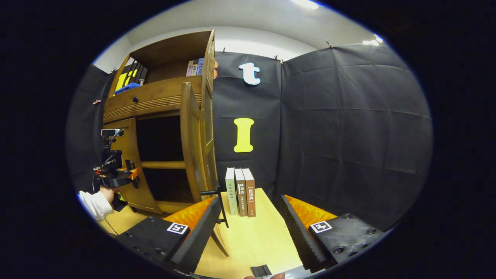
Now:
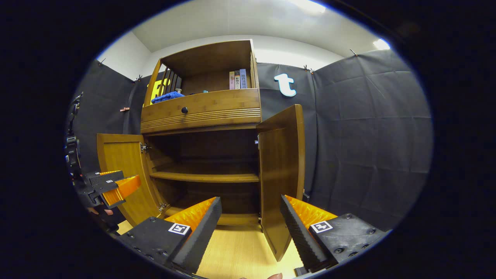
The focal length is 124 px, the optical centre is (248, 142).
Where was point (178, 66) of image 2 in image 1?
[143, 59]
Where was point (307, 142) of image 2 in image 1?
[269, 131]
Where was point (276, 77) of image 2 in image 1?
[241, 66]
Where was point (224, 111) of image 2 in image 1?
[168, 98]
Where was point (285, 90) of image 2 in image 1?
[248, 79]
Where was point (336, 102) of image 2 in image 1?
[302, 92]
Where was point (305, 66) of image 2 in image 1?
[276, 57]
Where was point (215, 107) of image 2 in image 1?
[161, 95]
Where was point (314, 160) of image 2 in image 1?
[276, 150]
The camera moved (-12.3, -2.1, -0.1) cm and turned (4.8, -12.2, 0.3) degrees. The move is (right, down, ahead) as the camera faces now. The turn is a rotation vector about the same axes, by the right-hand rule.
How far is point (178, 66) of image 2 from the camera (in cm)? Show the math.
In image 1: (143, 59)
Lens distortion: too large to triangulate
Depth by eye ≈ 59.0 cm
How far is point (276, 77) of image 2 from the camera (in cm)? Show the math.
In image 1: (241, 66)
Lens distortion: too large to triangulate
Depth by eye ≈ 99.4 cm
